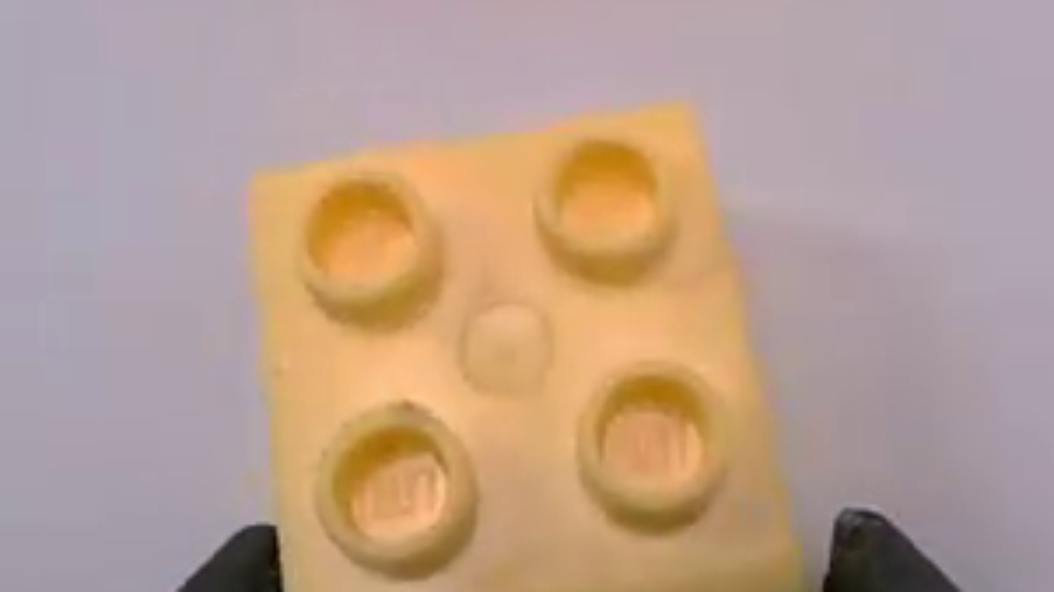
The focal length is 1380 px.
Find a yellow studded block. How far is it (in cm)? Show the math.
Pixel: (544, 583)
Edge pixels: (286, 550), (777, 469)
Apparent size = sqrt((777 - 286)**2 + (550 - 469)**2) = 498 px
True size ~ 3.0 cm
Distance from the camera = focal length * true size / apparent size = 1380 * 3.0 / 498 = 8.3 cm
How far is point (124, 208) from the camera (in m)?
0.117
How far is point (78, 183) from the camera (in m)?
0.118
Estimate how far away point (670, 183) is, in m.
0.091
